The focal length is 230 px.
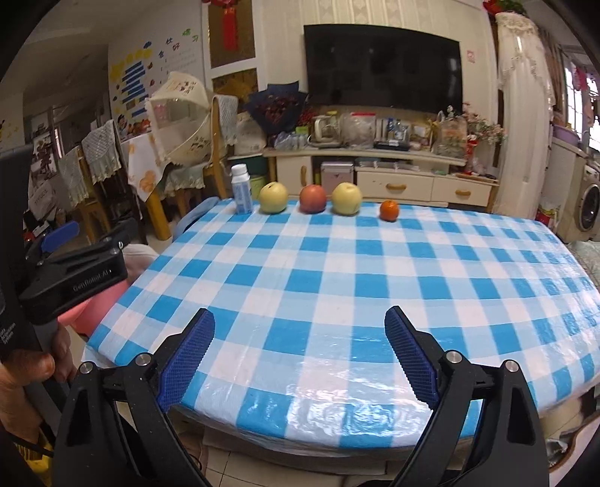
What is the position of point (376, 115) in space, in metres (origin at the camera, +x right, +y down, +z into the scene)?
(0.561, -1.000, 1.463)

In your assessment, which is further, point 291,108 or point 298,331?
point 291,108

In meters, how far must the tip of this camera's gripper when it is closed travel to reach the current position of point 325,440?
0.164

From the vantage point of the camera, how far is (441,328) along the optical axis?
269mm

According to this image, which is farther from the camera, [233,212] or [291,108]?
[291,108]

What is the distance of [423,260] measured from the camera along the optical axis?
1.317 feet

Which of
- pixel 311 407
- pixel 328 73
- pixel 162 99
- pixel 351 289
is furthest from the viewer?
pixel 328 73

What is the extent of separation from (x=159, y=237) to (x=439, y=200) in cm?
205.6

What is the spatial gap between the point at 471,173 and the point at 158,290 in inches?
75.20

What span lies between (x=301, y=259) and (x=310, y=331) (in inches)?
6.51

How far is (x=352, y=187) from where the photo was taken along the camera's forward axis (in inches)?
21.74

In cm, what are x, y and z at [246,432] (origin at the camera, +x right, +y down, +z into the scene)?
(-6.1, 20.2, 18.8)

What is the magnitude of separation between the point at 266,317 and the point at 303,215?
33.3 cm

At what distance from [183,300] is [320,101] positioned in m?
1.664

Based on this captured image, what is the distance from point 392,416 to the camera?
184 mm

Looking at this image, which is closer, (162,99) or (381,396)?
(381,396)

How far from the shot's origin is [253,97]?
4.639ft

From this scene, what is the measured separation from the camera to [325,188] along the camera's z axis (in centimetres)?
152.9

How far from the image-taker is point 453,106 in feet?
4.070

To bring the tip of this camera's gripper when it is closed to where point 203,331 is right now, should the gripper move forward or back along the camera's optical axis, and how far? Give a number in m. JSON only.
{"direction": "back", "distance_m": 0.032}

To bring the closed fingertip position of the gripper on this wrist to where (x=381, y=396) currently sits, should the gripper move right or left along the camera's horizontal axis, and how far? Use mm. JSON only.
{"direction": "right", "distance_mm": 87}

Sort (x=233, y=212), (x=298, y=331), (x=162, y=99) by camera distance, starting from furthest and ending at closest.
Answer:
1. (x=162, y=99)
2. (x=233, y=212)
3. (x=298, y=331)

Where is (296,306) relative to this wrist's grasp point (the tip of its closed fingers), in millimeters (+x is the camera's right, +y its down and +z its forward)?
(-9, 49, 206)

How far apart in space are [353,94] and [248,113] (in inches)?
32.02

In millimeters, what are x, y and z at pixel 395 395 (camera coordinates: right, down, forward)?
(105, 164, 205)

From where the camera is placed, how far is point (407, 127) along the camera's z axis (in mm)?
1424

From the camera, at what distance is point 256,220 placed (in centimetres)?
58.5
